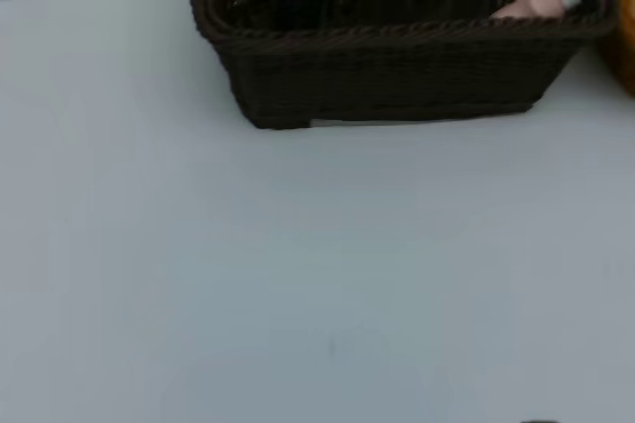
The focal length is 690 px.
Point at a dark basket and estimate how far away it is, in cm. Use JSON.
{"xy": [395, 76], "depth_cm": 48.7}
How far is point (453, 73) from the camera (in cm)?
49.0
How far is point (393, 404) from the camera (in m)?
0.41
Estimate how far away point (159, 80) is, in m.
0.56
